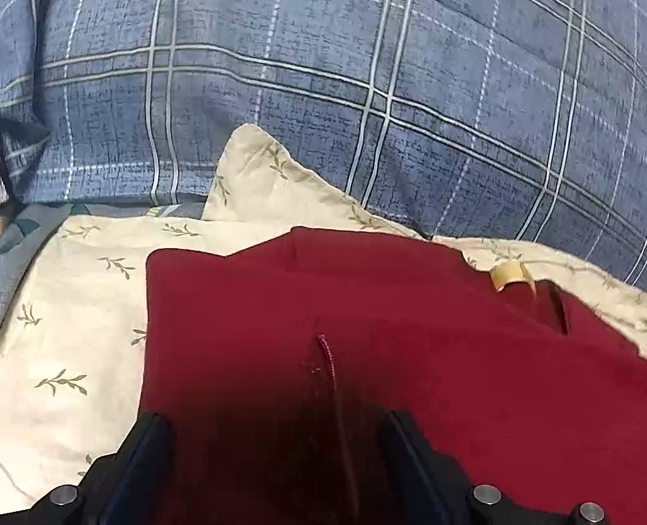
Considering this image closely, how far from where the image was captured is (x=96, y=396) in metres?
0.12

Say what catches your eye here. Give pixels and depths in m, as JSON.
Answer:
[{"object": "dark red garment", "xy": [394, 366], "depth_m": 0.129}, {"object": "cream leaf-print pillow", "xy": [67, 340], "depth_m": 0.138}, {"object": "large blue plaid pillow", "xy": [331, 63], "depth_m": 0.231}, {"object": "tan neck label", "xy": [508, 274], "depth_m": 0.233}]

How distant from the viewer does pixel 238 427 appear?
0.10 meters

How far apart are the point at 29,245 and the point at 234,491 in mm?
182

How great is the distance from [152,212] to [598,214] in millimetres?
358

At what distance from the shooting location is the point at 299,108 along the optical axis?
0.781 ft

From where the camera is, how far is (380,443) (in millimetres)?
107

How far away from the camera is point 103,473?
0.07 m

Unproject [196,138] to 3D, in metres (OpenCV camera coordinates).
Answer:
(-0.082, -0.085, 0.241)

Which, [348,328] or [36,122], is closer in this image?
[348,328]

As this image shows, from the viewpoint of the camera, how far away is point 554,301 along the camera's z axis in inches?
9.82

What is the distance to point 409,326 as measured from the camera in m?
0.14

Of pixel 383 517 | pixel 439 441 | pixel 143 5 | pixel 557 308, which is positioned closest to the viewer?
pixel 383 517

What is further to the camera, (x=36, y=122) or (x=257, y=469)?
(x=36, y=122)

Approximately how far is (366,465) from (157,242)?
0.16 m

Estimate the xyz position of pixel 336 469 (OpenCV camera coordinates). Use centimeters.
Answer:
(0.5, 5.9, 10.1)

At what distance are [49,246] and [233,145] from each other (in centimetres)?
12.6

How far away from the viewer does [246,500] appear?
0.09 meters
